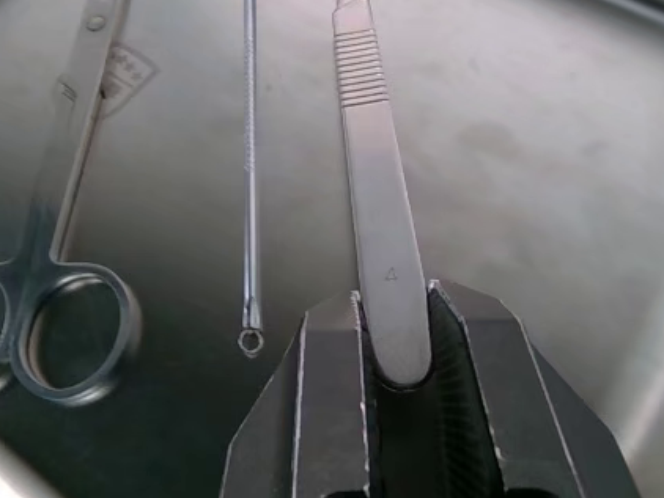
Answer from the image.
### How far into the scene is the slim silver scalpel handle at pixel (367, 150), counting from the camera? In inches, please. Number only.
4.8

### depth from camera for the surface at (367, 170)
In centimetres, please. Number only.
11.7

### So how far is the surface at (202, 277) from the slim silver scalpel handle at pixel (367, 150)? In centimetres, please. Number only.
4.1

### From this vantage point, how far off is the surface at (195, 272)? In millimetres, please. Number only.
121

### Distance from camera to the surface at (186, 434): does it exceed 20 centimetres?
No.

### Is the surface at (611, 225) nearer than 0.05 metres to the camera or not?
No.

